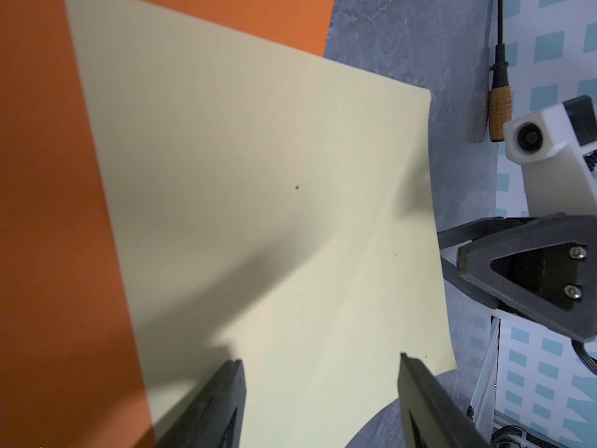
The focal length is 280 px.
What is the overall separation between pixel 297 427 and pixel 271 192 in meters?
0.102

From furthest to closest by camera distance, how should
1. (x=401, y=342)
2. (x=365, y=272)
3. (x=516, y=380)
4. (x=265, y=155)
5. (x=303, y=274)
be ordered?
1. (x=516, y=380)
2. (x=401, y=342)
3. (x=365, y=272)
4. (x=303, y=274)
5. (x=265, y=155)

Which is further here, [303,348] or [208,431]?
[303,348]

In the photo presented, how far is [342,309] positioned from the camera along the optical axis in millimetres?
142

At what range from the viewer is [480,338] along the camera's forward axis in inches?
16.57

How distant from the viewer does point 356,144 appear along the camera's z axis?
0.134m

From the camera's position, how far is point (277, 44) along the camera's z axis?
9.6cm

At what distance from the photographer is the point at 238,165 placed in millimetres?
91

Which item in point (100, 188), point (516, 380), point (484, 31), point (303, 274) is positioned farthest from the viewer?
point (516, 380)

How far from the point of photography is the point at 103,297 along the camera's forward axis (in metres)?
0.071

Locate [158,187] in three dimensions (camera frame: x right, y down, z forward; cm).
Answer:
(-3.7, -0.9, 7.6)

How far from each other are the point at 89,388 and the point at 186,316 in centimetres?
2.5

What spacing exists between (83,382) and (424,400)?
8.5 cm

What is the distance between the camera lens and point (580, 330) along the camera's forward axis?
152 millimetres

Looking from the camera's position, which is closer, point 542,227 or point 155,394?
point 155,394

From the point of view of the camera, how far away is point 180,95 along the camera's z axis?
7.7 centimetres

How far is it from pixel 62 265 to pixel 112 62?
0.146 feet

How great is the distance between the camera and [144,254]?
0.076 m

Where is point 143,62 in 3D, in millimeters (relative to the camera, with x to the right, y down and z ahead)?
(-38, -37, 70)

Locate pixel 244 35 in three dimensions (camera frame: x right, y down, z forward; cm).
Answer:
(-1.7, -5.5, 8.7)

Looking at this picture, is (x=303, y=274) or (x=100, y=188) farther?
(x=303, y=274)

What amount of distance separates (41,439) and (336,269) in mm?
105

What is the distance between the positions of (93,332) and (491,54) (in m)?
0.402
